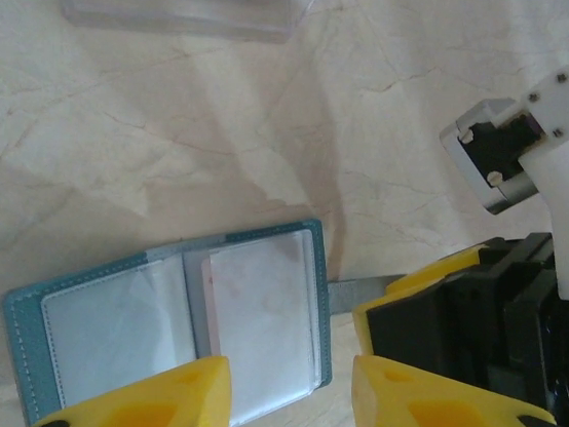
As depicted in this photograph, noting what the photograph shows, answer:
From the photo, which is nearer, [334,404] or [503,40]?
[334,404]

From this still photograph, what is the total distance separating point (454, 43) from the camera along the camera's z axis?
27.5cm

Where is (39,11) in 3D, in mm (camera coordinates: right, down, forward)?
(-96, -79, 159)

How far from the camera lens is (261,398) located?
0.691ft

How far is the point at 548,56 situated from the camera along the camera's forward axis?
33.1cm

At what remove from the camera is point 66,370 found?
148mm

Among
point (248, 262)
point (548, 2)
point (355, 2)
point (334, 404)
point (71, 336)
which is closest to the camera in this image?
point (71, 336)

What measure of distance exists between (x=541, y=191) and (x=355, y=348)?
161 millimetres

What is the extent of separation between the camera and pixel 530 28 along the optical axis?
12.42 inches

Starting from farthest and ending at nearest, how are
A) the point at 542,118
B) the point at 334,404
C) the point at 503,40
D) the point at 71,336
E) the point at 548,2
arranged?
the point at 548,2 → the point at 503,40 → the point at 334,404 → the point at 71,336 → the point at 542,118

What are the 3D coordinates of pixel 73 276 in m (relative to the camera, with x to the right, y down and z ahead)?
(-0.080, 0.024, 0.152)

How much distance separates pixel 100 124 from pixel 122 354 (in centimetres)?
9.8

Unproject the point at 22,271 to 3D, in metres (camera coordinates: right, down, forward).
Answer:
(-0.107, 0.024, 0.164)

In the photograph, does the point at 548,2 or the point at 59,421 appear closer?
the point at 59,421

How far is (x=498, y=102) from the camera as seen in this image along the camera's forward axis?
0.485 feet

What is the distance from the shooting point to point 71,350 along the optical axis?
15.0 cm

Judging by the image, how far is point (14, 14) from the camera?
0.510 feet

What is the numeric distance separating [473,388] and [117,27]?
7.24 inches

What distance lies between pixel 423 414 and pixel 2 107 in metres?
0.176

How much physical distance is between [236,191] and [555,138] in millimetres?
137

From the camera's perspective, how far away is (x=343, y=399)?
258mm

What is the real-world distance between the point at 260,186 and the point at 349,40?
100mm

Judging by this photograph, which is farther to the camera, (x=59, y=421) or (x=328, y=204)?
(x=328, y=204)
